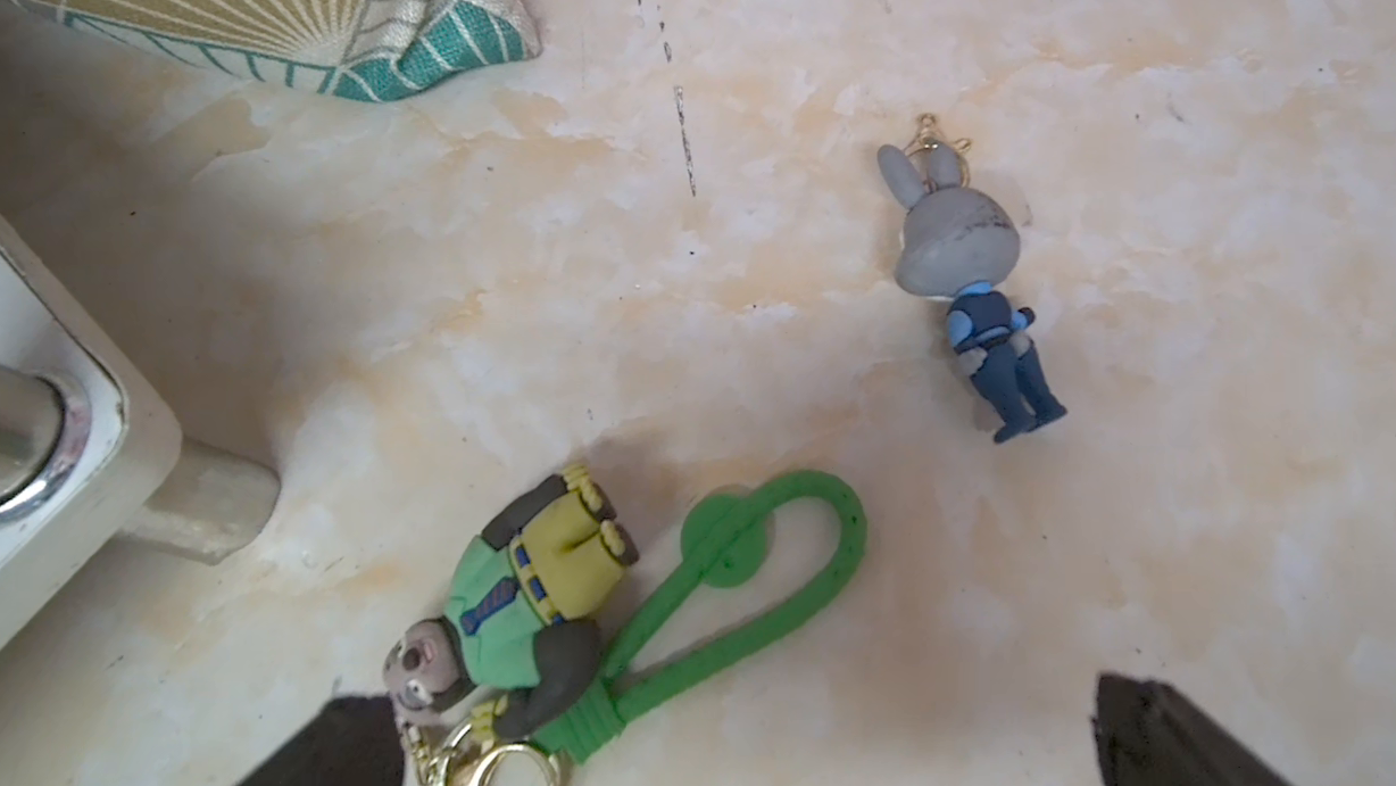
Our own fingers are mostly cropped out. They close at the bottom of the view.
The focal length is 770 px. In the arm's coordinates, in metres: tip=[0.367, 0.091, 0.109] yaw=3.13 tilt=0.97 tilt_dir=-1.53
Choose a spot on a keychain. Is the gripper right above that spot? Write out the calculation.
Keychain: pixel (520, 627)
Spot straight below the gripper: (782, 760)
Gap right in the picture ≈ -0.060 m
Gap up in the picture ≈ 0.025 m
Picture right, in the arm's axes = (cos(yaw), sin(yaw)) = (cos(3.13), sin(3.13)) = (-1.000, 0.012)
Picture up, in the arm's axes = (-sin(yaw), cos(yaw)) = (-0.012, -1.000)
Move = gap right × picture right + gap up × picture up = -0.060 × (-1.000, 0.012) + 0.025 × (-0.012, -1.000) = (0.060, -0.026) m
New position = tip + move = (0.367, 0.091) + (0.060, -0.026) = (0.427, 0.065) m
Length of the move = √(0.060² + (-0.026)²) = 0.065 m
Lined up (within 0.02 m)? 0.065 ≥ 0.02, so no
